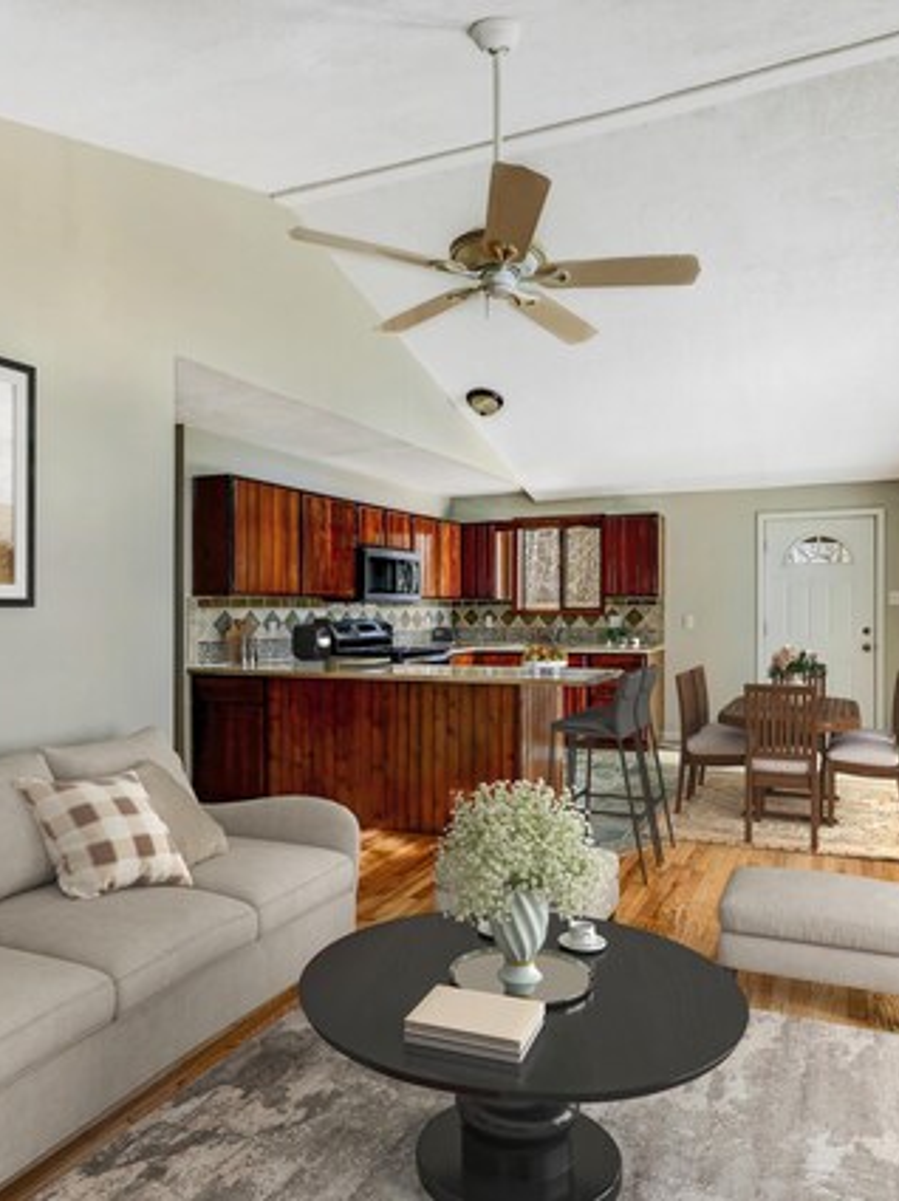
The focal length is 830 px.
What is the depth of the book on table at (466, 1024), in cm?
162.6
